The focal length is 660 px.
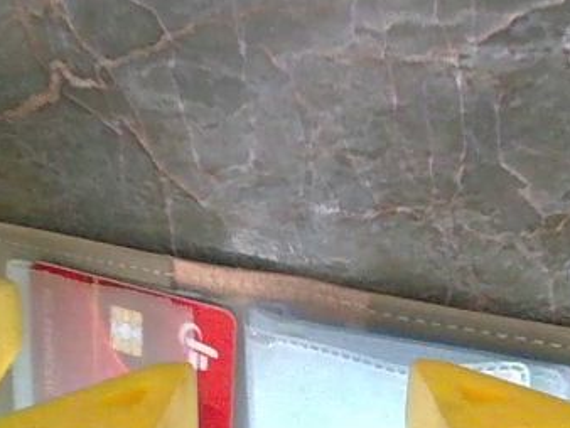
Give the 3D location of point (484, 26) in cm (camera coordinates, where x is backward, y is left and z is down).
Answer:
(-11.1, -3.5, -3.3)

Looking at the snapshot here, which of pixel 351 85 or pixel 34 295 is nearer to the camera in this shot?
pixel 351 85

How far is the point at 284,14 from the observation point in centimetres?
12.3

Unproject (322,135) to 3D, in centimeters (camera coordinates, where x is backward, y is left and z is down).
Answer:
(-12.8, -0.7, -1.5)

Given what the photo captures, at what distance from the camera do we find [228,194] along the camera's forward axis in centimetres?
13.9

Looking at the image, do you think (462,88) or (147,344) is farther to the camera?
(147,344)

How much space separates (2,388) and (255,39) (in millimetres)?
116

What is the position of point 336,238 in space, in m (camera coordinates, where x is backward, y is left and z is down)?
(-0.133, -0.010, 0.005)

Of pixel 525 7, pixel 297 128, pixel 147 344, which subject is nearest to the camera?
pixel 525 7

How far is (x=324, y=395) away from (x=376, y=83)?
6.3cm

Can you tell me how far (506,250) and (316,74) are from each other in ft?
0.158

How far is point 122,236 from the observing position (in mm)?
152

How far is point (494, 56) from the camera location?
112mm

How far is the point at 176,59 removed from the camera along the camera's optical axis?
0.134 metres

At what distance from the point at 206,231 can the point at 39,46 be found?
5.6 cm

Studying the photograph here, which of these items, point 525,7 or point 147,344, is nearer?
point 525,7

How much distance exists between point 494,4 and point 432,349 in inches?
2.57

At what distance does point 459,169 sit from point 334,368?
0.047 meters

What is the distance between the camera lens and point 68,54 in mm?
143

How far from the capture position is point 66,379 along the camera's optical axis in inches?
6.41

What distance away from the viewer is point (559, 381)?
12.1 cm

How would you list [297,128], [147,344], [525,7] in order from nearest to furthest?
[525,7] → [297,128] → [147,344]

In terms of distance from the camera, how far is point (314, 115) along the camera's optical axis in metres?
0.127
